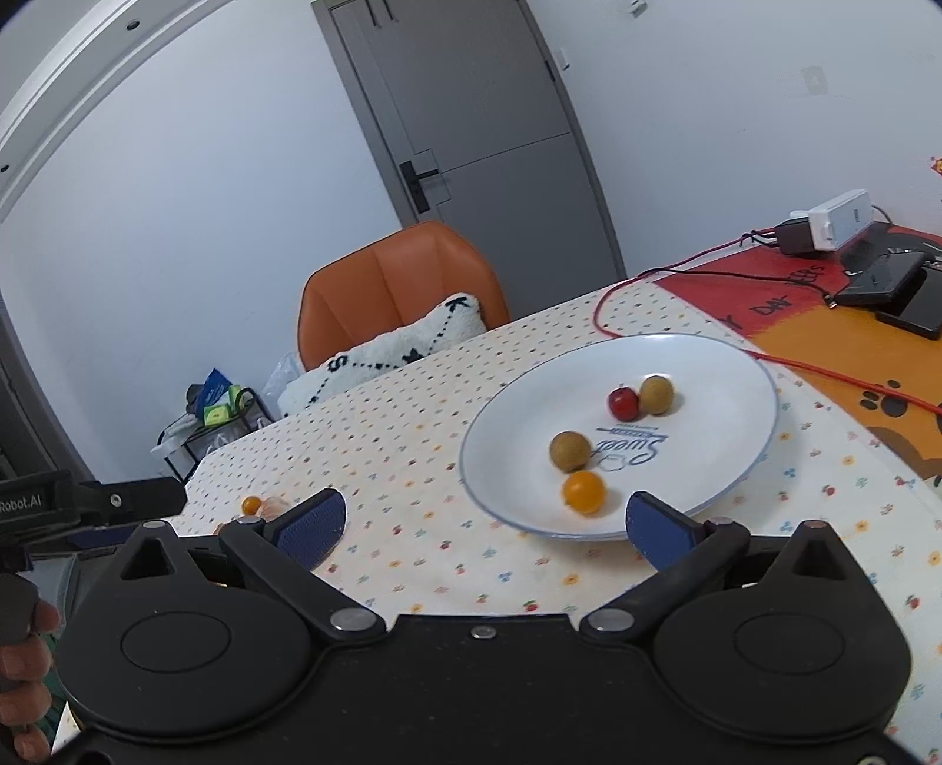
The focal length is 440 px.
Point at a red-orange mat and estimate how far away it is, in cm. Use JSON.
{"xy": [825, 330], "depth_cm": 30.7}
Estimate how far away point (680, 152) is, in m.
1.050
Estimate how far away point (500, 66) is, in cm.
151.6
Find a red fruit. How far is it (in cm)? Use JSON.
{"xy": [623, 402], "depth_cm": 29.8}
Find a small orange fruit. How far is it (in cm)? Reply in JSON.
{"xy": [583, 492], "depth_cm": 24.1}
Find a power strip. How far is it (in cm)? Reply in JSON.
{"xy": [842, 218], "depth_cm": 38.0}
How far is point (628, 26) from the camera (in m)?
0.898
